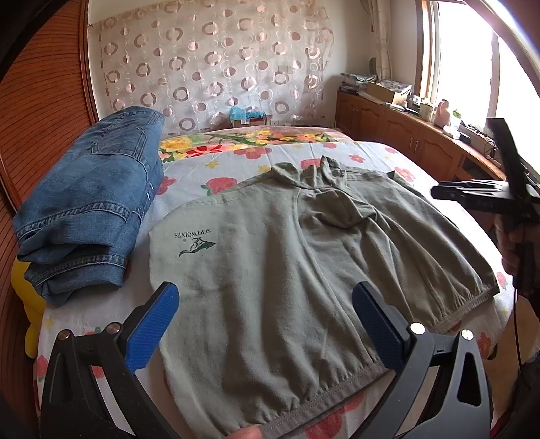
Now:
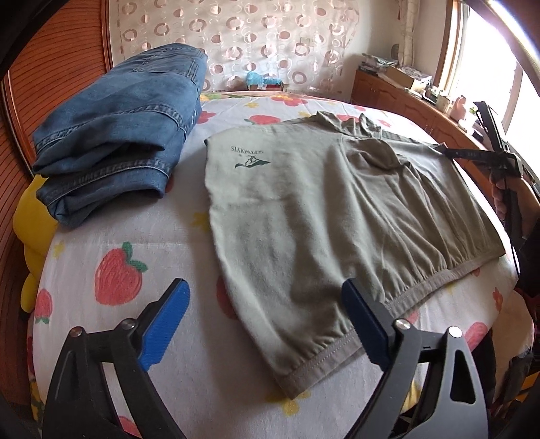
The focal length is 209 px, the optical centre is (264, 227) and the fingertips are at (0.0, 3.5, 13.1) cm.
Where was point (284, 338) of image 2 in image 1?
[212, 421]
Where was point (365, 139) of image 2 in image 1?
[323, 192]
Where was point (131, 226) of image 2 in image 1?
[100, 312]
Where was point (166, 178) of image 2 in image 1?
[121, 269]
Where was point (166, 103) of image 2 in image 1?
[109, 199]
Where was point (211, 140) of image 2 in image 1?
[152, 233]
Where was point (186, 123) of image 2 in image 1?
[137, 208]
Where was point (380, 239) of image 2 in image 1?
[324, 323]
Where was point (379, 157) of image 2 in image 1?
[336, 214]
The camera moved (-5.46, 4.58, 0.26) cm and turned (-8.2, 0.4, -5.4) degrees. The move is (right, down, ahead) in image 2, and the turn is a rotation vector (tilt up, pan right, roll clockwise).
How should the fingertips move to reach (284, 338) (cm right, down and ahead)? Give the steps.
Same point in image 1: (212, 421)
Lens distortion: too large to triangulate
Estimated depth ≈ 9.9 cm
Right of the camera ≈ 1.0 cm
Down from the camera ≈ 5.9 cm
Offset = (right, down, depth) - fingertips = (1.0, 5.9, 9.9) - (0.0, 3.5, 13.1) = (1.0, 2.4, -3.2) cm
Is that point where the fingertips would close? maybe
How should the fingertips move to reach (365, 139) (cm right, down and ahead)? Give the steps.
Same point in image 1: (323, 192)
Lens distortion: too large to triangulate
Estimated depth ≈ 22.9 cm
Right of the camera ≈ 12.9 cm
Down from the camera ≈ -11.2 cm
Offset = (right, down, depth) - fingertips = (12.9, -11.2, 22.9) - (0.0, 3.5, 13.1) = (12.9, -14.7, 9.8) cm
Is that point where the fingertips would close? no
